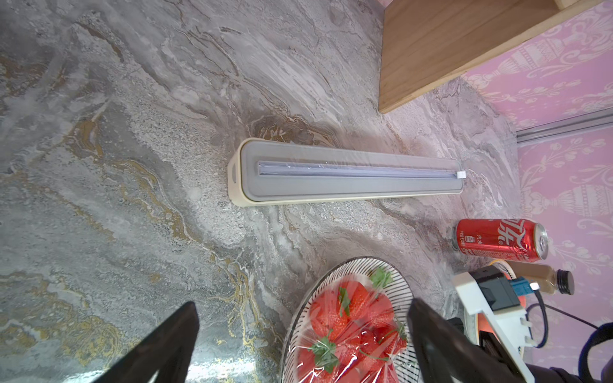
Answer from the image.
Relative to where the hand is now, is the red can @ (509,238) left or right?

right

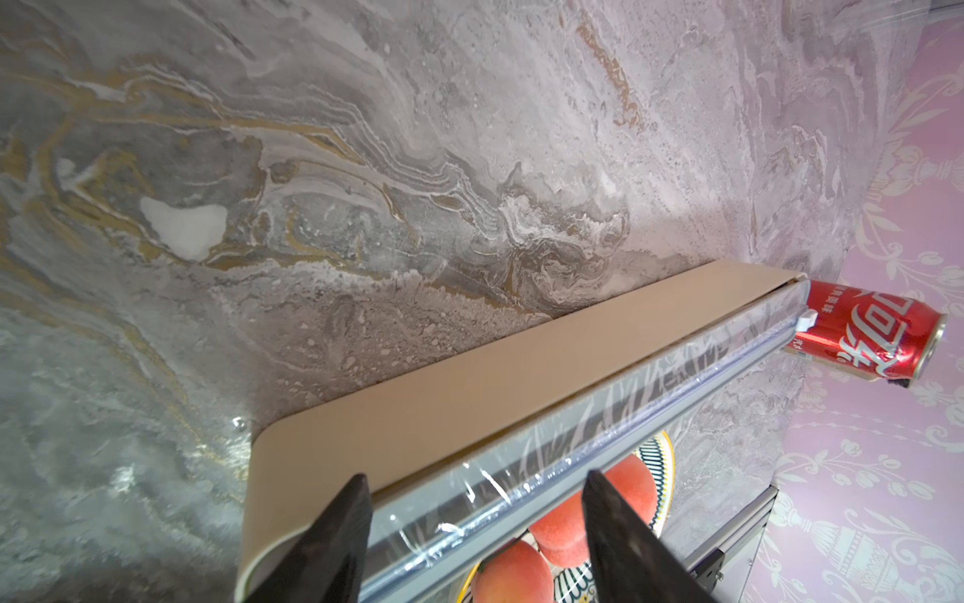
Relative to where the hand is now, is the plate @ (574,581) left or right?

right

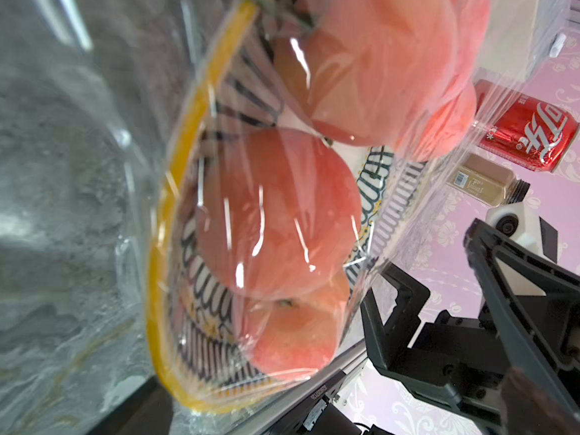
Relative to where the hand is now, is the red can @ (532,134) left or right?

right

